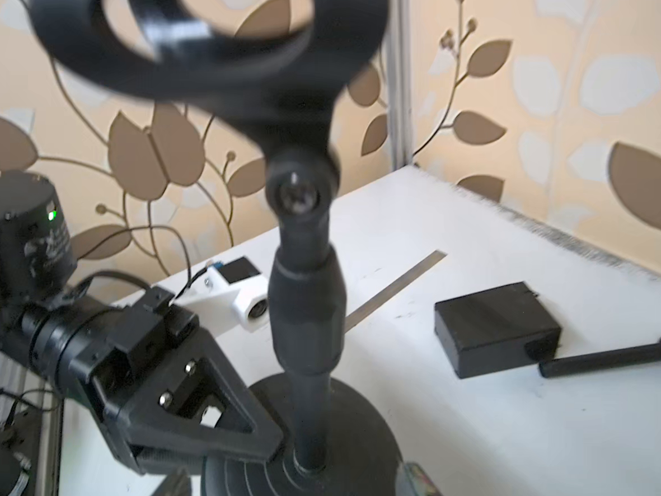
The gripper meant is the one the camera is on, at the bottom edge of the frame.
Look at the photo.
Question: So is the black box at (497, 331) left of the fingers, or right of them? Reply in plain English.
Answer: right

Question: Give the along-axis distance from the fingertip plane to the black box. In mm, please. Reply in plain English.
Answer: Something like 259 mm.

